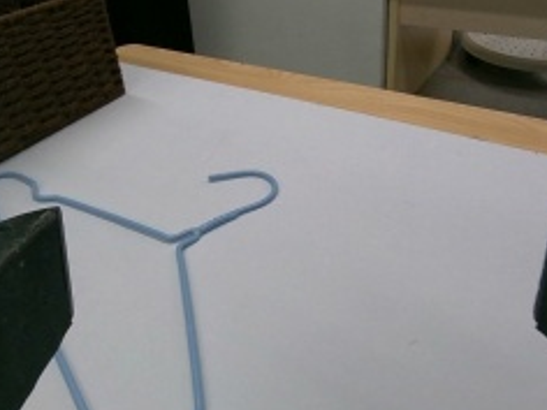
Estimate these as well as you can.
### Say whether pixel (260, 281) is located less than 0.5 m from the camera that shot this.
yes

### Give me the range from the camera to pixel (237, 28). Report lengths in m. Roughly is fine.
1.75 m

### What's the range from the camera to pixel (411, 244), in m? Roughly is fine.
0.34 m

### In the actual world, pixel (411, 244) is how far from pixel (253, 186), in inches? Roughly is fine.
5 in

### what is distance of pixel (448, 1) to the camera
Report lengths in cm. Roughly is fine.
138 cm

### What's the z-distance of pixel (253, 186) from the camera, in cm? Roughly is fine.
40 cm

